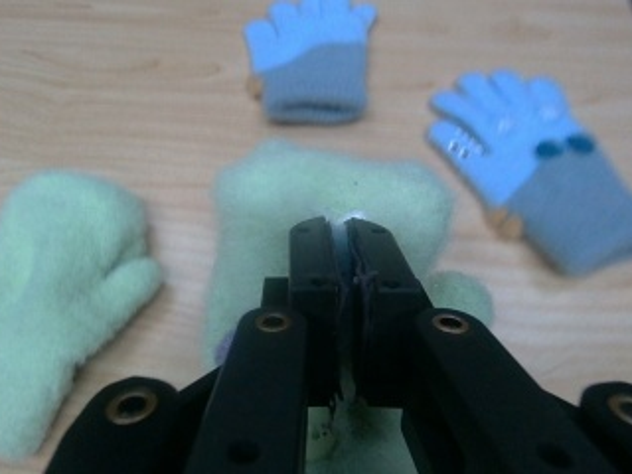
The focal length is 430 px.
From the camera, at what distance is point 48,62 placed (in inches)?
10.79

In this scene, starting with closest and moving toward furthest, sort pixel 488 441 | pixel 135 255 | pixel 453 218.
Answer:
pixel 488 441 → pixel 135 255 → pixel 453 218

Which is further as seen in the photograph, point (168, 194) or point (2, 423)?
point (168, 194)

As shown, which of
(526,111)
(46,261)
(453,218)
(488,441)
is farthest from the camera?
(526,111)

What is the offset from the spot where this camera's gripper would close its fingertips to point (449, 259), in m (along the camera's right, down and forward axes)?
(0.058, 0.004, 0.088)

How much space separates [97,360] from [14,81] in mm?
203

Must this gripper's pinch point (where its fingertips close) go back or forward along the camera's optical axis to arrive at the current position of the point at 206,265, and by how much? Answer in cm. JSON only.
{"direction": "forward", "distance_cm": 8.5}

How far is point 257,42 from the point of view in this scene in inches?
10.96

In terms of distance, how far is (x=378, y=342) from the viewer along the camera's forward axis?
0.239ft

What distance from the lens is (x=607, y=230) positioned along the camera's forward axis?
0.612ft

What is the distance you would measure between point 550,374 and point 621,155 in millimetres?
136

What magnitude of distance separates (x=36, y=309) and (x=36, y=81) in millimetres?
180

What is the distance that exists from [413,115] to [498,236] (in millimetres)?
87

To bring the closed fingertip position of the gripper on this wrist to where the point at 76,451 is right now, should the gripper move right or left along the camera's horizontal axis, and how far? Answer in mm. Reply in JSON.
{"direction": "left", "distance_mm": 28}

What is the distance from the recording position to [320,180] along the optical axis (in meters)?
0.12

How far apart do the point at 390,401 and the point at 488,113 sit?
0.685ft

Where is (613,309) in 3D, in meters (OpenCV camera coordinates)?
(0.127, 0.031, 0.190)

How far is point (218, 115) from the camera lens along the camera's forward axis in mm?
249

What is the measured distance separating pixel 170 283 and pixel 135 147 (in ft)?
0.30

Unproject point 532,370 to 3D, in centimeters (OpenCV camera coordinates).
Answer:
(8.6, 5.3, 17.6)

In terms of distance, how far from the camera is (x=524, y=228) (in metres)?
0.20

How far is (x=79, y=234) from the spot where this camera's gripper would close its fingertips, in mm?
119

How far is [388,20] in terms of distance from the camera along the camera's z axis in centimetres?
30.2

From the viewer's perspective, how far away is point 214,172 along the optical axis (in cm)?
22.6

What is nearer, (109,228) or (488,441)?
(488,441)

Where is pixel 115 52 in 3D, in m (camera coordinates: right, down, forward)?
(-0.135, -0.124, 0.281)
